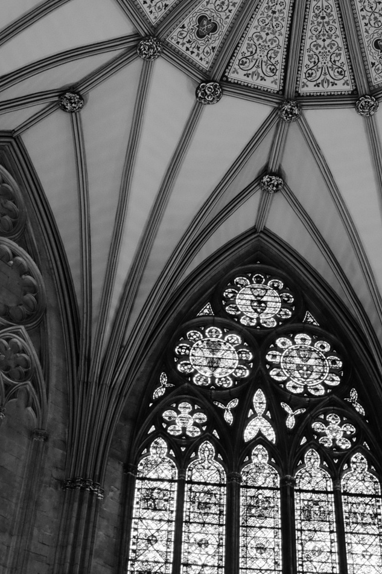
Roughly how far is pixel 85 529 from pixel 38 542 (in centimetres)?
69

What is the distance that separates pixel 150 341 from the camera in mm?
16818

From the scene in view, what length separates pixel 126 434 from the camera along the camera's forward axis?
1604 cm

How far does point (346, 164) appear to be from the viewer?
16977mm

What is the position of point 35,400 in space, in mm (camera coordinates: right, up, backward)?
(-2414, -1764, -15110)

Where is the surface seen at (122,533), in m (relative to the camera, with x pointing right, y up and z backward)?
(-1.06, -3.81, -15.16)

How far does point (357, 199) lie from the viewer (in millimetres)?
17030

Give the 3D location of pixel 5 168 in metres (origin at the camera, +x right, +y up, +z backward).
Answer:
(-3.13, 2.00, -16.12)

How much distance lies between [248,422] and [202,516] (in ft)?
6.17

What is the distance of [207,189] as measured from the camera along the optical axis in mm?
17121

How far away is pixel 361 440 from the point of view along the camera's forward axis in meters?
16.5

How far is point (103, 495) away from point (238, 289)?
16.1 ft

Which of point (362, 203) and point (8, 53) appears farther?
point (362, 203)

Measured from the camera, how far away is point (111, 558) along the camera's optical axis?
1485 centimetres

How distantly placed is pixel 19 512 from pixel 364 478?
5767mm

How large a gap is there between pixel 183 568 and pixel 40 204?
251 inches

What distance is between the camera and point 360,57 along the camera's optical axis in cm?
1613

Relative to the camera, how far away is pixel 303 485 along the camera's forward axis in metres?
16.0

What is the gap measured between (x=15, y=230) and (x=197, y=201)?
10.8 ft

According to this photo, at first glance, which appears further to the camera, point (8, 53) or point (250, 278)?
point (250, 278)

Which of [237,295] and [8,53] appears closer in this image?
[8,53]
